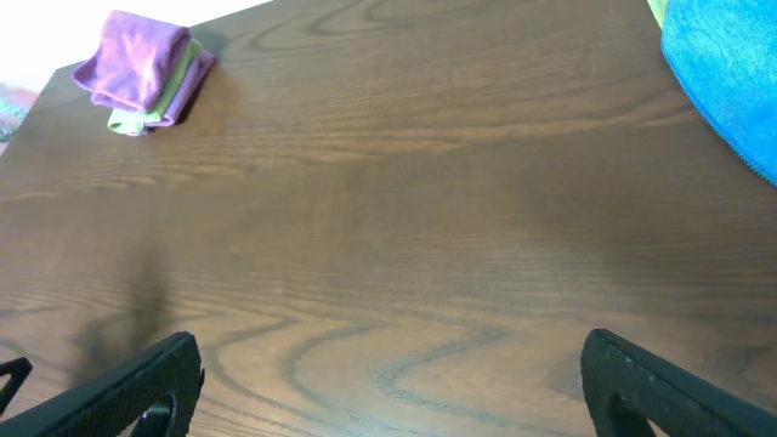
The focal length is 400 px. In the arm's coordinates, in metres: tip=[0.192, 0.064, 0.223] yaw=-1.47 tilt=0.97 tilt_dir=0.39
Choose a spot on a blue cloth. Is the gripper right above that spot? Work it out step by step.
Blue cloth: pixel (719, 37)
Where the gripper would land: (504, 403)
Error right in the image ≈ 0.213 m
Error up in the image ≈ 0.277 m
Image right, in the arm's axes = (cos(yaw), sin(yaw)) = (cos(-1.47), sin(-1.47)) = (0.101, -0.995)
Image up, in the arm's axes = (-sin(yaw), cos(yaw)) = (0.995, 0.101)
Move = error right · image right + error up · image up = 0.213 · (0.101, -0.995) + 0.277 · (0.995, 0.101) = (0.297, -0.184) m
Target = tip + move = (0.192, 0.064) + (0.297, -0.184) = (0.489, -0.120) m
Distance to move = √(0.297² + (-0.184)²) = 0.349 m
Lined up (within 0.02 m)? 0.349 ≥ 0.02, so no
